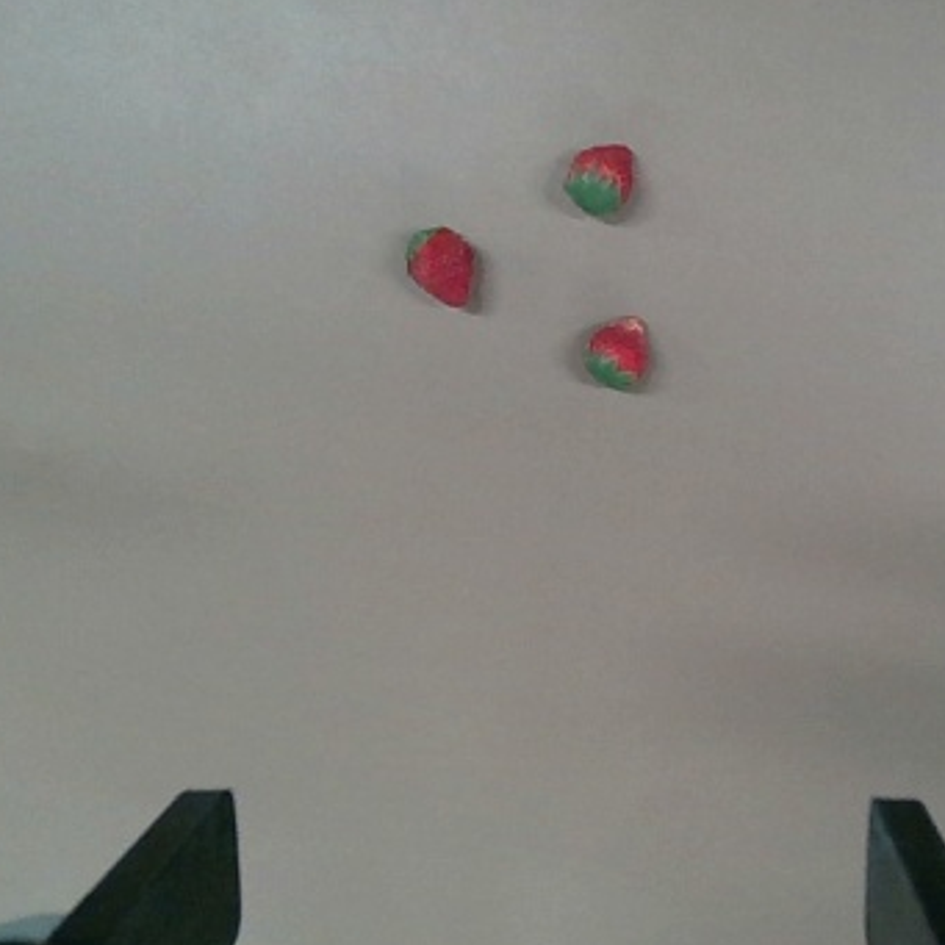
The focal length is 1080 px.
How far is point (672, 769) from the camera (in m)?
0.591
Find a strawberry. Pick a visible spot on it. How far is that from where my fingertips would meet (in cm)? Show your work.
Where the fingertips would meet: at (562, 821), depth: about 16.4 cm
Strawberry: at (599, 178), depth: about 50.3 cm
Ahead = object depth - fingertip depth = 50.3 - 16.4 = 33.9 cm
Right of the fingertips: about -0.5 cm
Down from the fingertips: about -17.8 cm
Total distance = sqrt(ahead^2 + right^2 + down^2) = sqrt(33.9^2 + (-0.5)^2 + (-17.8)^2) = 38.3 cm
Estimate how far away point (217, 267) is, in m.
0.542
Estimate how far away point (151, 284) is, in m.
0.544
